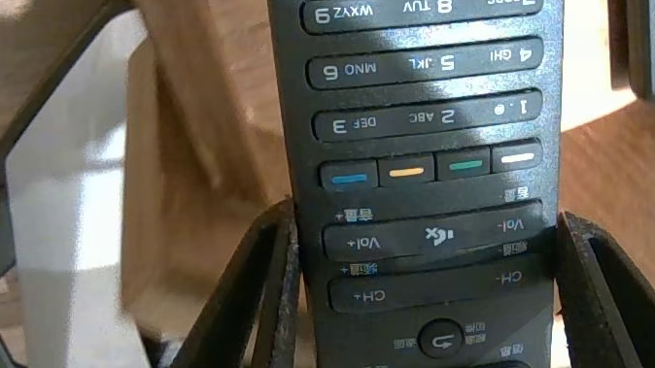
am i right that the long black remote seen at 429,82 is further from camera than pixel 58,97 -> No
